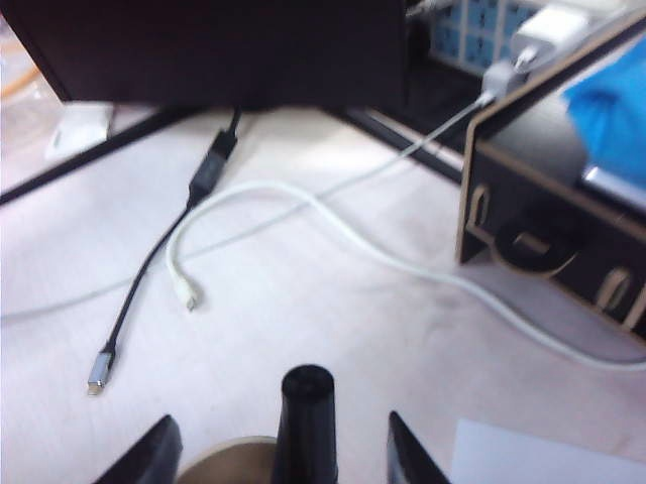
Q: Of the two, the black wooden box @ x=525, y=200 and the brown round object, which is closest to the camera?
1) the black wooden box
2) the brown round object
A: 2)
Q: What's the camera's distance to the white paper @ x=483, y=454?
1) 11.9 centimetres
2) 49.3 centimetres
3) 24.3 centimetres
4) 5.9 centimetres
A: 3)
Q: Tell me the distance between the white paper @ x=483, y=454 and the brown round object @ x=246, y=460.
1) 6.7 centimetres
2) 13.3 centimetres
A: 2)
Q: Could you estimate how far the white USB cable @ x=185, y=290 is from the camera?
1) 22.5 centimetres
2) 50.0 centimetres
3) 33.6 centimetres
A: 3)
